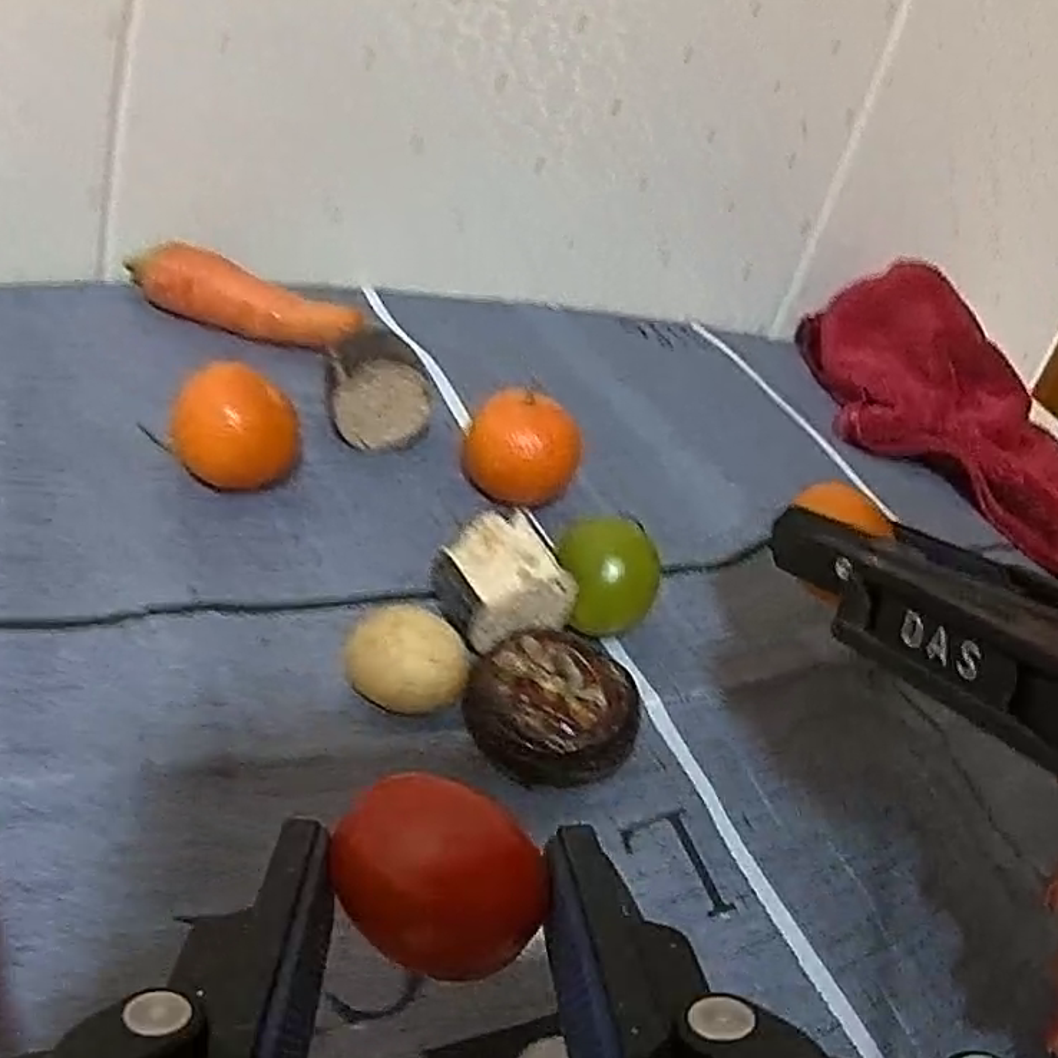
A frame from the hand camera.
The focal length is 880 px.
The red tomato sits 4.2 inches from the camera.
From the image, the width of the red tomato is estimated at 1.2 inches.
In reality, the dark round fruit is 1.6 inches wide.
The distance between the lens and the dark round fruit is 7.9 inches.
